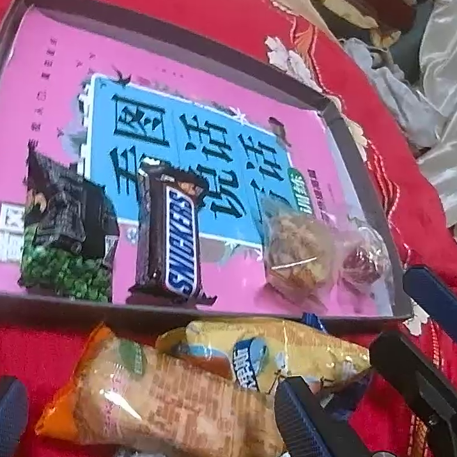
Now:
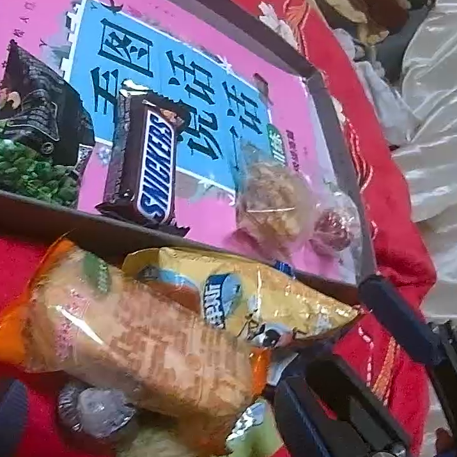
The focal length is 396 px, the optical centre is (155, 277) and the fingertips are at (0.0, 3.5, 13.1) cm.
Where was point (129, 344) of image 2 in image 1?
[165, 417]
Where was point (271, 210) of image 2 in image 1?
[295, 263]
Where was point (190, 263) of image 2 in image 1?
[216, 335]
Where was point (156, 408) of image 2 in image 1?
out of view
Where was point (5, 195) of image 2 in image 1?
[44, 300]
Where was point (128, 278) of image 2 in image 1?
[161, 355]
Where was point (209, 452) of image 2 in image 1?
out of view
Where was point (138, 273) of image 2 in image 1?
[171, 349]
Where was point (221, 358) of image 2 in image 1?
[250, 417]
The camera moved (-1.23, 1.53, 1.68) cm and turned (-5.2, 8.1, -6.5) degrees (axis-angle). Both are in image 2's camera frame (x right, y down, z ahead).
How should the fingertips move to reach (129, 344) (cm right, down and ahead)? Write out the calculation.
In image 1: (165, 417)
Lens distortion: small
With the camera's turn undone = (165, 417) rotated by (5.2, -8.1, 6.5) degrees = (96, 376)
Shift in x = 96 - 129 = -33 px
Pixels from centre = 96 - 155 = -59 px
Depth = (focal length * move right - pixels from centre * move ahead) / shift = (396 * (-1.23) - (-59) * 1.68) / (-33) = (-487.08 - (-99.12)) / (-33) = -387.96 / (-33) = 11.8 cm
Right of the camera = (x - centre x) * depth / focal length = (129 - 155) * 11.8 / 396 = -0.8 cm
Down from the camera = (y - centre y) * depth / focal length = (344 - 277) * 11.8 / 396 = 2.0 cm
Offset = (right, down, depth) - fingertips = (-0.8, 2.0, 11.8) - (0.0, 3.5, 13.1) = (-0.8, -1.5, -1.3) cm
Between the fingers? maybe
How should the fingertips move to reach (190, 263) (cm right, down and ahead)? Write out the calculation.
In image 1: (216, 335)
Lens distortion: small
With the camera's turn undone = (216, 335) rotated by (5.2, -8.1, 6.5) degrees = (155, 302)
Shift in y = 302 - 263 = 39 px
Pixels from centre = 302 - 277 = 25 px
Depth = (focal length * move down - pixels from centre * move ahead) / shift = (396 * 1.53 - 25 * 1.68) / 39 = (605.88 - 42) / 39 = 563.88 / 39 = 14.5 cm
Right of the camera = (x - centre x) * depth / focal length = (190 - 155) * 14.5 / 396 = 1.3 cm
Down from the camera = (y - centre y) * depth / focal length = (263 - 277) * 14.5 / 396 = -0.5 cm
Offset = (right, down, depth) - fingertips = (1.3, -0.5, 14.5) - (0.0, 3.5, 13.1) = (1.3, -4.0, 1.4) cm
Between the fingers? no
